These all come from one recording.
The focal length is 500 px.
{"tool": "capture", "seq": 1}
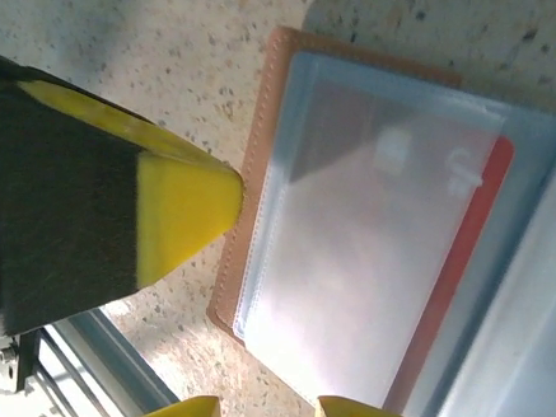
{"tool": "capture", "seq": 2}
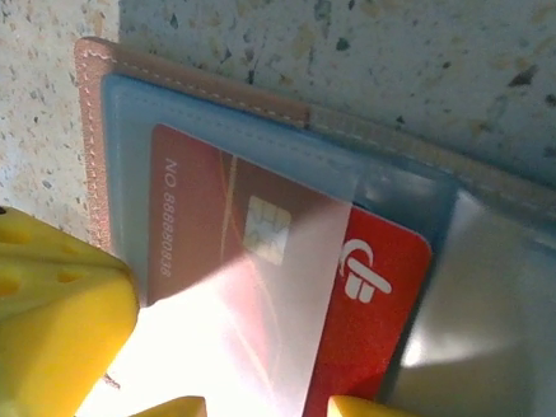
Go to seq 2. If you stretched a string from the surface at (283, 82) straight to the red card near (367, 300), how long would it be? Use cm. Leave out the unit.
3.9
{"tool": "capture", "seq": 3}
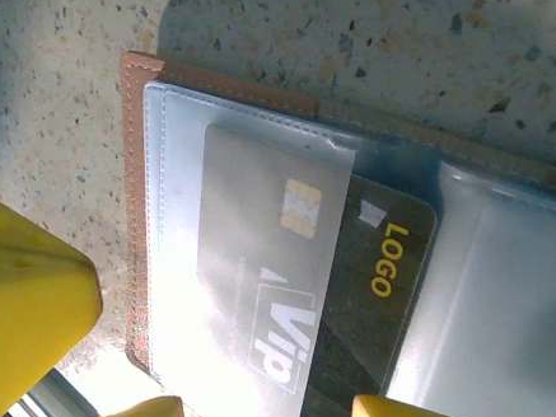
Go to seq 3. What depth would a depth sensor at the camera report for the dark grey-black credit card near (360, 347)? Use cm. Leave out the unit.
10.1
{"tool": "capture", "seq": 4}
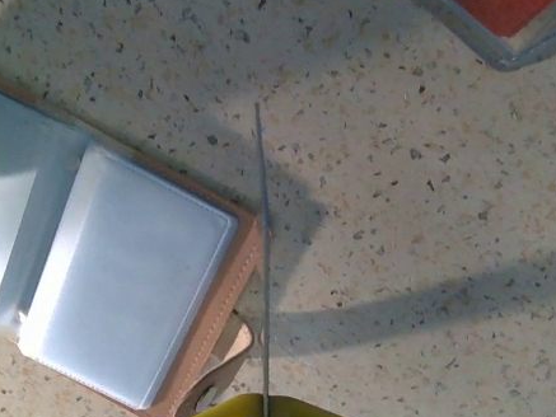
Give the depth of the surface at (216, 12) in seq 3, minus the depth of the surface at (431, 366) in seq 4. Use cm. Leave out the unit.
-7.4
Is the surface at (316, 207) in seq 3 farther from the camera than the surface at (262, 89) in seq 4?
no
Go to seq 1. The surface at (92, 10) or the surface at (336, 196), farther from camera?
surface at (92, 10)
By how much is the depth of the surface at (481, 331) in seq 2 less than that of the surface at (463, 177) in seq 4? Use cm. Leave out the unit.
10.0
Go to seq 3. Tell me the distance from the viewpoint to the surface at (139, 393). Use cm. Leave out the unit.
18.6
